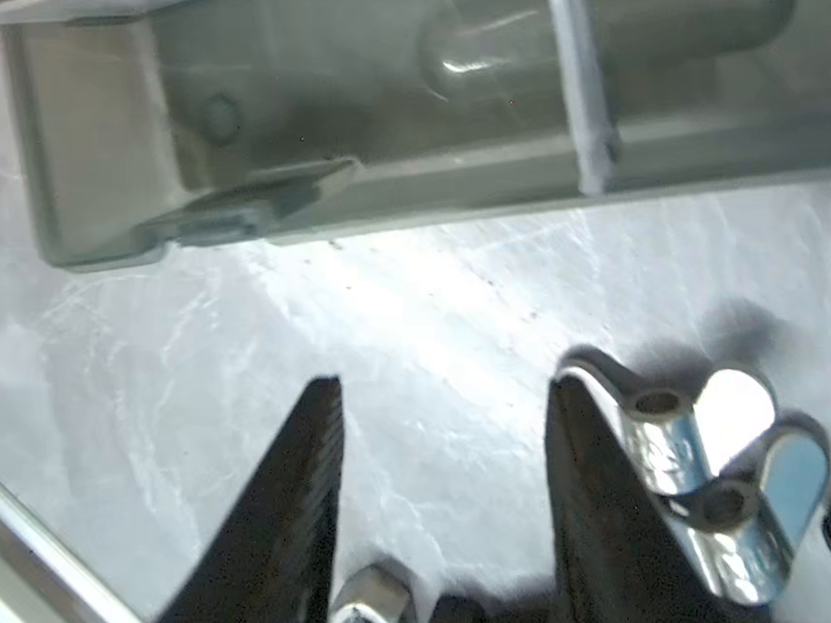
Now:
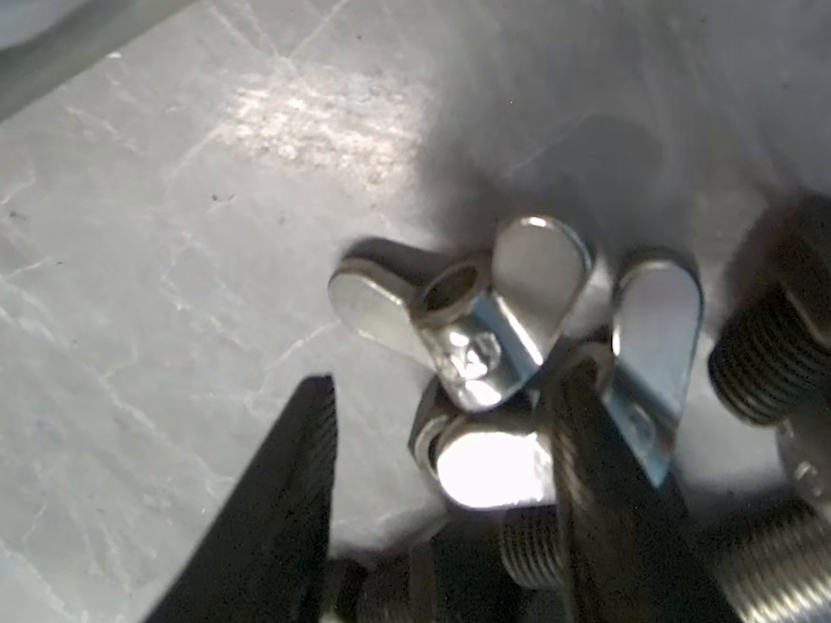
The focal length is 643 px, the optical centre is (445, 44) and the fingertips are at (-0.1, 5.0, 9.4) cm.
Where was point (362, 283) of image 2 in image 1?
[582, 377]
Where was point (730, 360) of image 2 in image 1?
out of view
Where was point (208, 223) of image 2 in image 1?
[476, 298]
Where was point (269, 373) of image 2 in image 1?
[474, 424]
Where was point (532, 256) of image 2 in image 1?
[728, 398]
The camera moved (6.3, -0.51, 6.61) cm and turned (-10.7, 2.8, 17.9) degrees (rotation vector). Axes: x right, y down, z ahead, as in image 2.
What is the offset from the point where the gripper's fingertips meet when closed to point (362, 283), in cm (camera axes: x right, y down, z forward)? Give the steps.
Match in image 1: (582, 377)
Lens distortion: small
Without the rotation = (582, 377) rotated by (10.7, -2.8, -17.9) degrees = (612, 188)
Parallax in x = 612 − 362 = 250 px
Pixels from centre = 612 − 445 = 167 px
Depth = (focal length × move right − pixels from centre × move ahead) ÷ parallax = (643 × 6.3 − 167 × 6.61) ÷ 250 = (4050.9 − 1103.87) ÷ 250 = 2947.03 ÷ 250 = 11.8 cm
Right of the camera ≈ -1.5 cm
Down from the camera ≈ 4.1 cm
Offset = (right, down, depth) − fingertips = (-1.5, 4.1, 11.8) − (-0.1, 5.0, 9.4) = (-1.4, -0.9, 2.4) cm
Would the fingertips close on that exact spot? no
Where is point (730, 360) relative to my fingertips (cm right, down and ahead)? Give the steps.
Match in image 1: out of view, so can't triangulate
Estimated depth ≈ 10.4 cm
Right of the camera ≈ 4.6 cm
Down from the camera ≈ 4.8 cm
Offset = (right, down, depth) − fingertips = (4.6, 4.8, 10.4) − (-0.1, 5.0, 9.4) = (4.7, -0.2, 1.0) cm
Would the fingertips close on that exact spot? maybe
